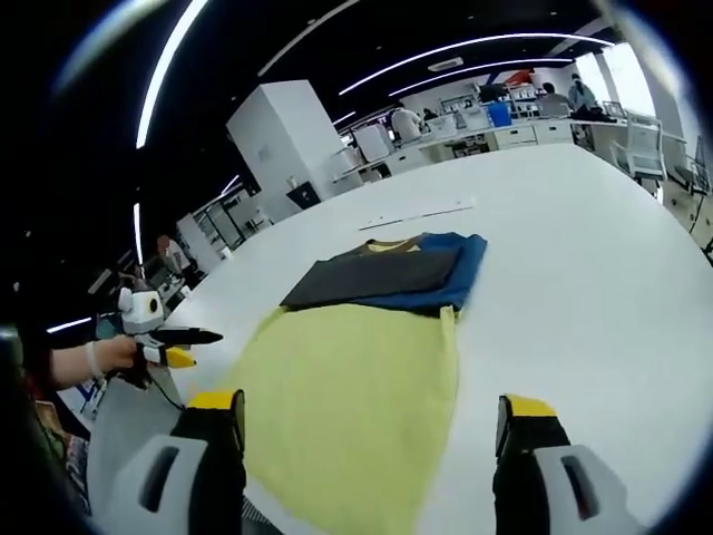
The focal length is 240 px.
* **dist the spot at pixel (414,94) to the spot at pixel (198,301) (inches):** 277.6
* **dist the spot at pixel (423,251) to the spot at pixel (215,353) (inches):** 18.2
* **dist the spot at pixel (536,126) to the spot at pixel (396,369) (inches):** 92.4
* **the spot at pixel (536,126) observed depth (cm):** 130.7
